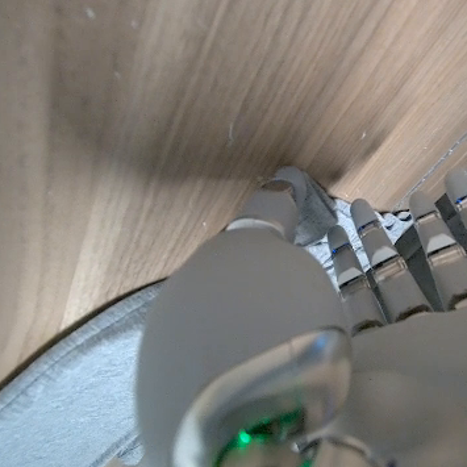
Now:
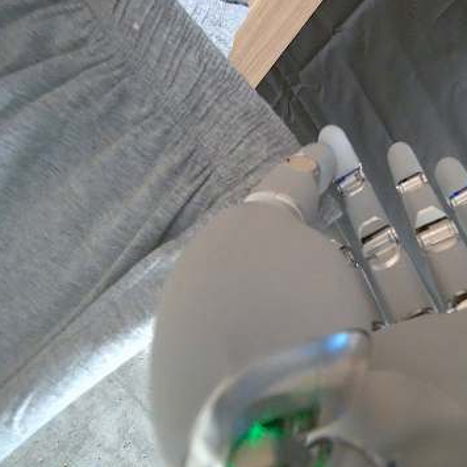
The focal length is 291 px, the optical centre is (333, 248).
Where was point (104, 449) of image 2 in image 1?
out of view
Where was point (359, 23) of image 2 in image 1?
out of view
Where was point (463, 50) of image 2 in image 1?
out of view
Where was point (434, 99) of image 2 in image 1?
out of view
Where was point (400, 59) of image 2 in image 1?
out of view
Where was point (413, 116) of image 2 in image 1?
out of view
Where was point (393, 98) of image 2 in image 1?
out of view
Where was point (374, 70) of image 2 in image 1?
out of view
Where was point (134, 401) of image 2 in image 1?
out of view
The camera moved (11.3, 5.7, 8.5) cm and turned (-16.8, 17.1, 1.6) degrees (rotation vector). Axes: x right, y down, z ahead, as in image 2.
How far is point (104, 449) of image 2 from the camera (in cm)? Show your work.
Same point in image 1: out of view, so can't triangulate
Depth by eye ≈ 81.1 cm
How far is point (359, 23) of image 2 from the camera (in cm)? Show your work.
Same point in image 1: out of view, so can't triangulate
Depth by eye ≈ 48.2 cm
